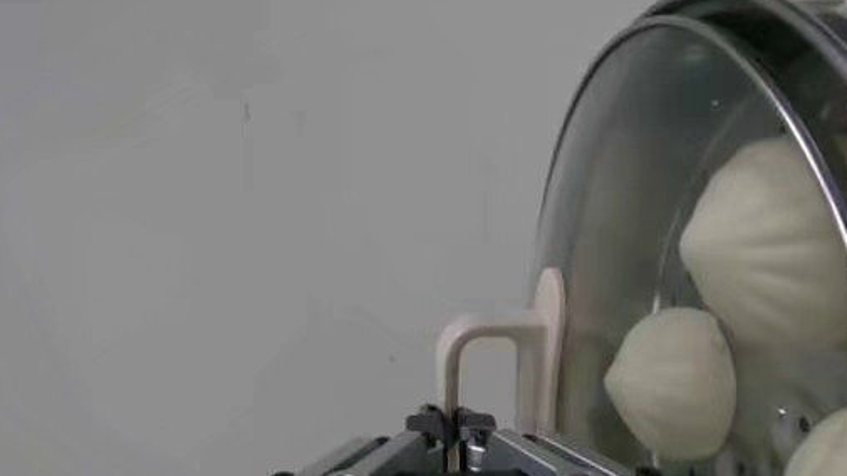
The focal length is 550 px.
Query: How wide is the baozi at (670, 379) where the fingers would close on it?
Result: Approx. 62 mm.
